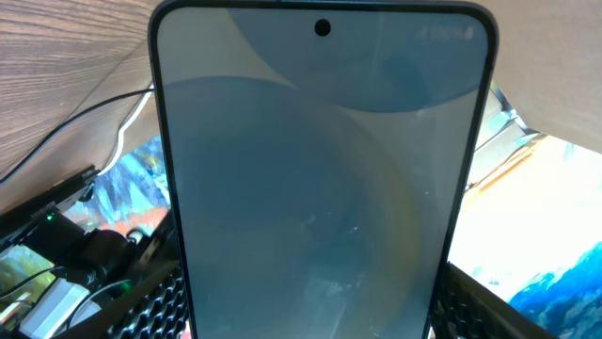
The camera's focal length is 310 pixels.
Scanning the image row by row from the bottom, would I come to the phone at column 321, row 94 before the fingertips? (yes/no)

no

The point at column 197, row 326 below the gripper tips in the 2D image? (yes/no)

yes

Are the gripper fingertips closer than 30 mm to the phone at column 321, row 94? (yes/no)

no

